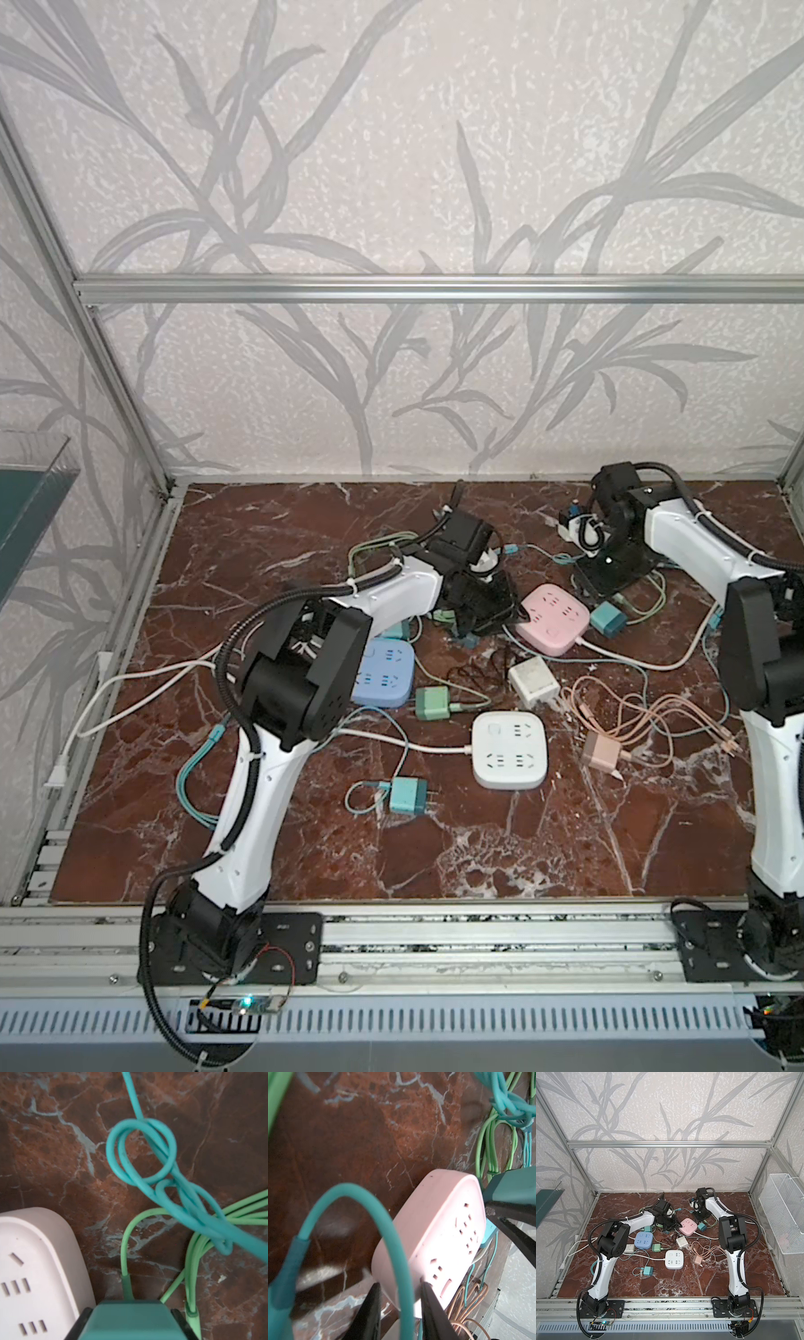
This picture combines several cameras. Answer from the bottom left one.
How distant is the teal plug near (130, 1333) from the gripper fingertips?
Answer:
approx. 3.6 centimetres
